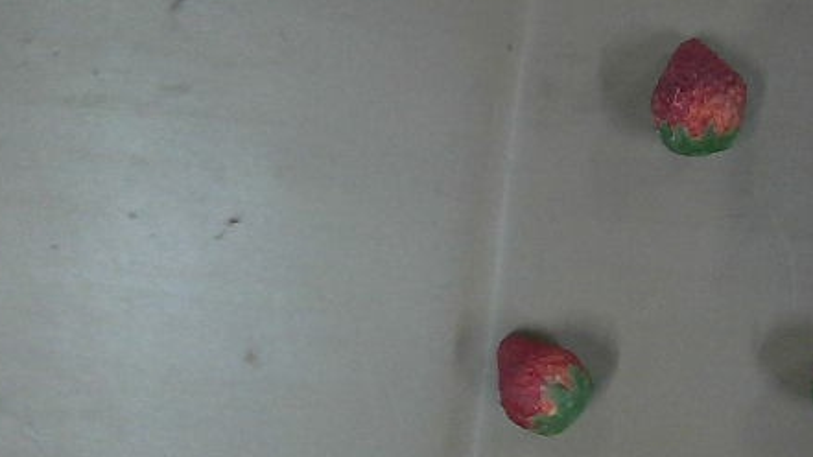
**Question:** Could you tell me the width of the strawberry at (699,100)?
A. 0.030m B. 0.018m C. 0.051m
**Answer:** A

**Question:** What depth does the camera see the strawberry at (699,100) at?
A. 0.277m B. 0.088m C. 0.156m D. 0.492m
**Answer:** A

